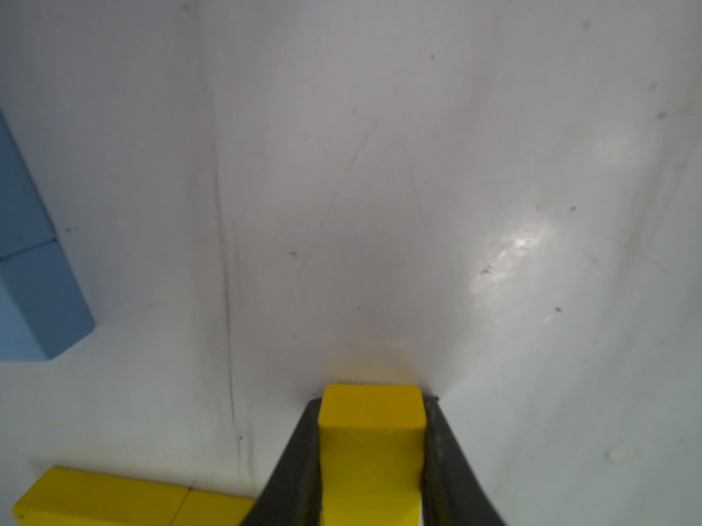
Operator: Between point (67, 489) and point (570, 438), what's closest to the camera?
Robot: Checking point (67, 489) against point (570, 438), the one with less depth is point (570, 438).
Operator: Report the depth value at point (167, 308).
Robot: The photo places point (167, 308) at a depth of 0.094m.
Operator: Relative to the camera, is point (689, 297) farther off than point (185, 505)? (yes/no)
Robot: no
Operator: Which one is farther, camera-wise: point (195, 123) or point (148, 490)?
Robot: In this photo, of point (195, 123) and point (148, 490), the more distant one is point (148, 490).
